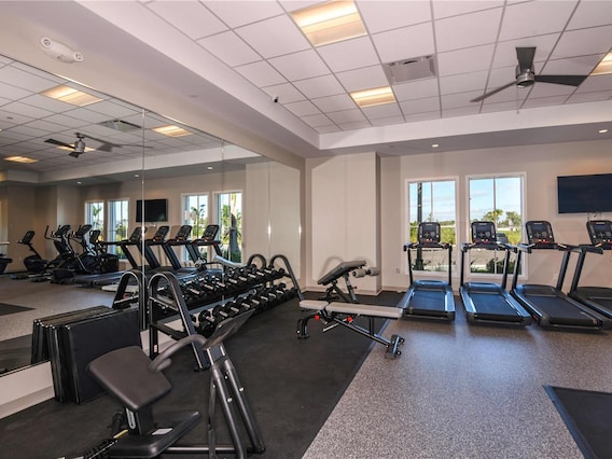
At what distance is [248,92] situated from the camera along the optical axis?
13.9 feet

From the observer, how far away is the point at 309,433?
2153 millimetres

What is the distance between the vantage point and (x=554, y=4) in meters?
2.67

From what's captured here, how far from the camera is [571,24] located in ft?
9.58

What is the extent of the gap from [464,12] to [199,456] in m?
4.07

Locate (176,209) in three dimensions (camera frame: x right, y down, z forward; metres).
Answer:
(-1.79, -0.28, 4.44)

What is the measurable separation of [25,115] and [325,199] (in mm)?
5242

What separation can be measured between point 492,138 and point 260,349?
5.28 meters

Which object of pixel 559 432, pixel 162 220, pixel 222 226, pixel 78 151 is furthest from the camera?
pixel 222 226

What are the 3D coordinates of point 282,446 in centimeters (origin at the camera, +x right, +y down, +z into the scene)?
(-15, 139, 203)

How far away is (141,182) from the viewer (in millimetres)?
3800

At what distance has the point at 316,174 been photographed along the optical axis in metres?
7.28

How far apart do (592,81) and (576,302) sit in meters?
3.17

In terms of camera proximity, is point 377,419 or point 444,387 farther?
point 444,387

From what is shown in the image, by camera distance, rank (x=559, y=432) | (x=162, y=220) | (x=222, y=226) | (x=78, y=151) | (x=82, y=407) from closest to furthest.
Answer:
(x=559, y=432)
(x=82, y=407)
(x=78, y=151)
(x=162, y=220)
(x=222, y=226)

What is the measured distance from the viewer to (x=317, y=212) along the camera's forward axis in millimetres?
7233

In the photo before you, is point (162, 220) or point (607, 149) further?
point (607, 149)

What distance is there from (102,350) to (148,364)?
134 cm

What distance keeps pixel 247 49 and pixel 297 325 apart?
11.0 ft

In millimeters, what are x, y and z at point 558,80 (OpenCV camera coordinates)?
(2856, -1686, 3442)

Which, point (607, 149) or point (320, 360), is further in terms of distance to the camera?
point (607, 149)

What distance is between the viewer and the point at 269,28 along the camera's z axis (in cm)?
310

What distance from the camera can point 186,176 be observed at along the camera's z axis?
15.4 ft
